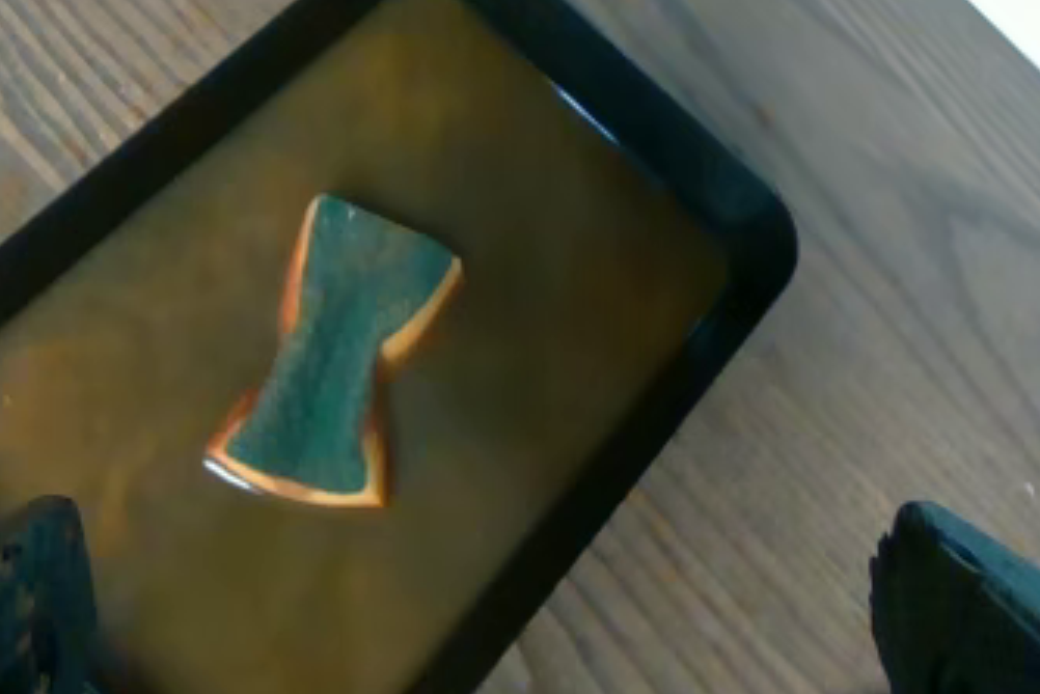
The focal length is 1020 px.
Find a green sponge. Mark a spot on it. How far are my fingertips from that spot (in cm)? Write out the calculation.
Where the fingertips would meet: at (474, 556), depth ≈ 9.5 cm
Green sponge: at (337, 350), depth ≈ 31.5 cm
Forward = object depth - fingertip depth = 31.5 - 9.5 = 22.0 cm
Right of the fingertips ≈ -4.5 cm
Down from the fingertips ≈ 1.3 cm
Straight-line distance = √(forward² + right² + down²) = √(22.0² + (-4.5)² + 1.3²) = 22.5 cm
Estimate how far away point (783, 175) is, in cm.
41.0
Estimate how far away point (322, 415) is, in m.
0.309
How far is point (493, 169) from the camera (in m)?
0.376
